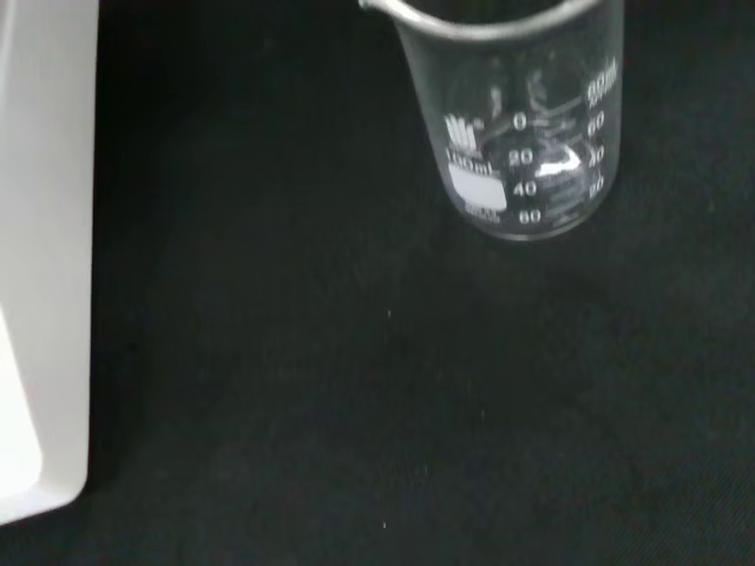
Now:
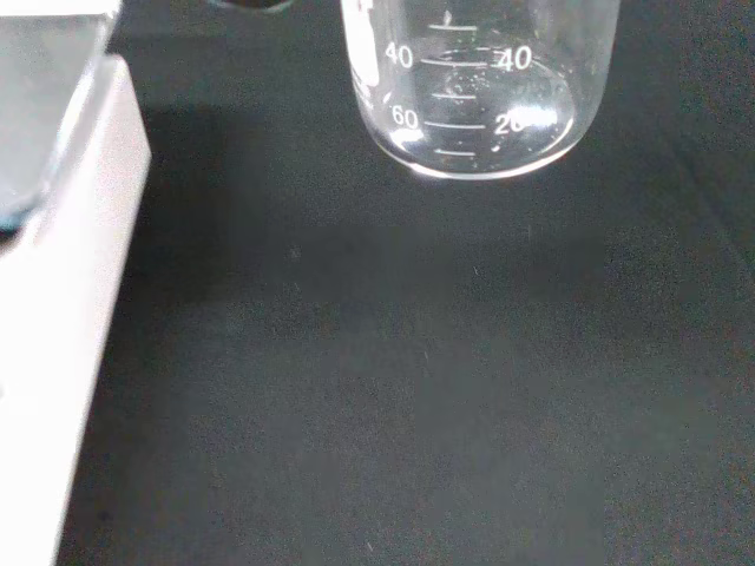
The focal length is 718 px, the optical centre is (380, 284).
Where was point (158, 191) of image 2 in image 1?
[114, 18]
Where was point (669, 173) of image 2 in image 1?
out of view
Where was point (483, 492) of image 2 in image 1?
[502, 240]
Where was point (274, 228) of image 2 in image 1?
[238, 20]
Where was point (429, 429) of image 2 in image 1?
[437, 191]
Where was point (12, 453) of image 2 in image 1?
[4, 318]
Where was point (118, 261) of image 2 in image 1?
[85, 104]
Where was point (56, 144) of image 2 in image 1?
out of view
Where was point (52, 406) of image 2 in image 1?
[42, 264]
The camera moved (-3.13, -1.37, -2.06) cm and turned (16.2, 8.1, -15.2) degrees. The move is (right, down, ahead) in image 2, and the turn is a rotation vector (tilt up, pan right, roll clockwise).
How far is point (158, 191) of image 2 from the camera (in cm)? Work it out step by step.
Same point in image 1: (114, 18)
Lens distortion: small
Corrected for the turn = (114, 18) rotated by (-16.2, -8.1, 15.2) degrees = (71, 151)
Shift in x = 71 − 158 = -87 px
Pixels from centre = 71 − 380 = -309 px
Depth = (focal length × move right − pixels from centre × move ahead) ÷ shift = (718 × (-3.13) − (-309) × (-2.06)) ÷ (-87) = (-2247.34 − 636.54) ÷ (-87) = -2883.88 ÷ (-87) = 33.1 cm
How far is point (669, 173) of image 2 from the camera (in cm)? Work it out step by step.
Same point in image 1: out of view, so can't triangulate
Estimated depth ≈ 35.5 cm
